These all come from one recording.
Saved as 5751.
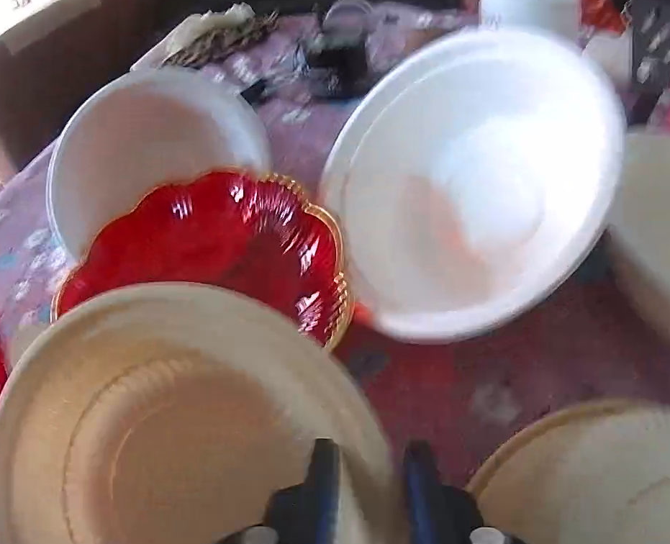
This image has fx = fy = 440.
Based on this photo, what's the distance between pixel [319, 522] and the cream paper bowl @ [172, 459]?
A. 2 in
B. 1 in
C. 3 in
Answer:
C
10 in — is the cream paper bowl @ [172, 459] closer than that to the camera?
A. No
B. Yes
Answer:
B
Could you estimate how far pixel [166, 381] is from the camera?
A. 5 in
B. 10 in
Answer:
A
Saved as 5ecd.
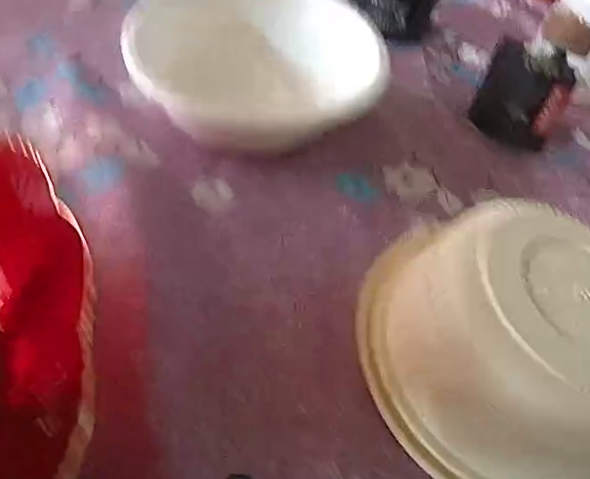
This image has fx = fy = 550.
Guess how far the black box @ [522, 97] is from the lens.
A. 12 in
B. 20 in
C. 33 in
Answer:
A
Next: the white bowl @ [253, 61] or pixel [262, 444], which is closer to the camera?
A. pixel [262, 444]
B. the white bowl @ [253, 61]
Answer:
A
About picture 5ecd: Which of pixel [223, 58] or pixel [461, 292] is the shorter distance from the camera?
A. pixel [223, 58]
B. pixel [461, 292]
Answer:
B
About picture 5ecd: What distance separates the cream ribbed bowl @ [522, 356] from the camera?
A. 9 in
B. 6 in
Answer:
B
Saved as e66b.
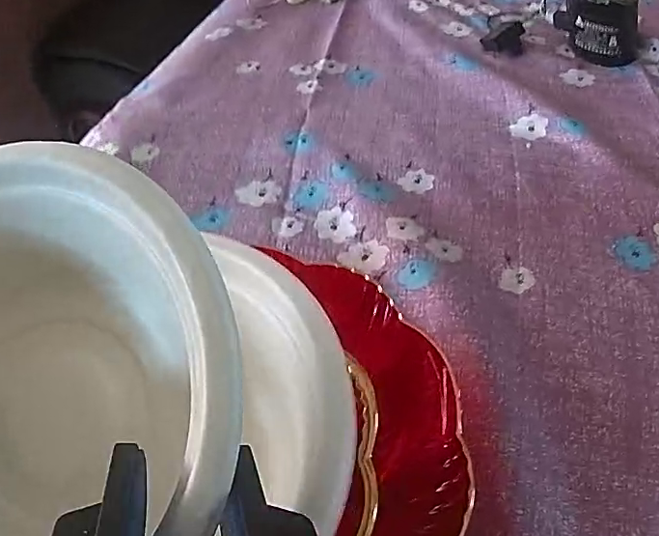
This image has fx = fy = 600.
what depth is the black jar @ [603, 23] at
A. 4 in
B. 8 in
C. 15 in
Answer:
C
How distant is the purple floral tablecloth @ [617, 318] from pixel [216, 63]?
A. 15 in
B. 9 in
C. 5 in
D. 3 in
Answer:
A
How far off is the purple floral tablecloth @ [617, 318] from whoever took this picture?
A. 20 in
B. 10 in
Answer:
B
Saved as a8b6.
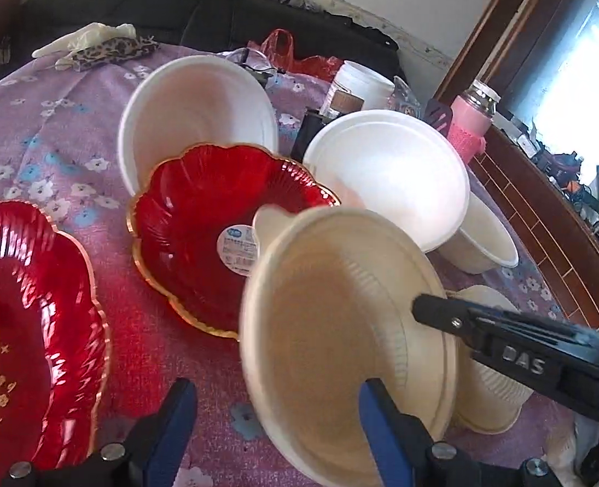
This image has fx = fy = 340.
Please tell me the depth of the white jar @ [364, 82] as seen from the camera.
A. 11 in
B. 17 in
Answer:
B
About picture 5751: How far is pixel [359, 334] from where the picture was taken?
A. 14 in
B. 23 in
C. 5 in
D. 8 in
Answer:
D
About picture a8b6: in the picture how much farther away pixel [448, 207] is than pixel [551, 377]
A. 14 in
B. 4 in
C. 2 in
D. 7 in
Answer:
D
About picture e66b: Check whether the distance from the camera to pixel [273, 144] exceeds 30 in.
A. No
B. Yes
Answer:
A
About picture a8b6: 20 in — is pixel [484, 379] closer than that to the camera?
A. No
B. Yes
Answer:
B
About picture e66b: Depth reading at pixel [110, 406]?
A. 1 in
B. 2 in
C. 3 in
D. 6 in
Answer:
D
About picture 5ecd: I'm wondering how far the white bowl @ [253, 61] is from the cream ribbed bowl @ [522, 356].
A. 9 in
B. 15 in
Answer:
A
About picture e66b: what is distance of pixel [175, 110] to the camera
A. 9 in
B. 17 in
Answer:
B
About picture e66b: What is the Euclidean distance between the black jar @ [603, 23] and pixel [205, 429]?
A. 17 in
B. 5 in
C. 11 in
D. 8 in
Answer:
A
